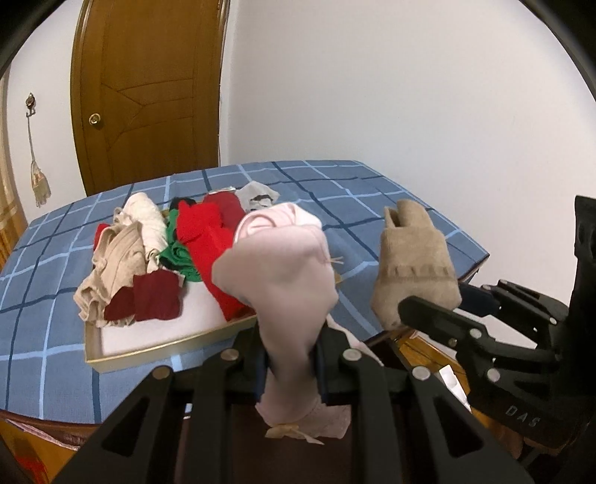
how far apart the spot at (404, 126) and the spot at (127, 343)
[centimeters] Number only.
88.4
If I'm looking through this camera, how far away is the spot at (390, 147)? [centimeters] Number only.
68.7
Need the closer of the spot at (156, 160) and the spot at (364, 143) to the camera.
spot at (364, 143)
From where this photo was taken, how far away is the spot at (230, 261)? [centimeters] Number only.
9.6
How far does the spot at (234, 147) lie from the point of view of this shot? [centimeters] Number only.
134.8
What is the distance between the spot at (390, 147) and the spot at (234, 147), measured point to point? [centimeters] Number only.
103.3
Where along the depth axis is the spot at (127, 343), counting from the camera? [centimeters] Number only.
19.3
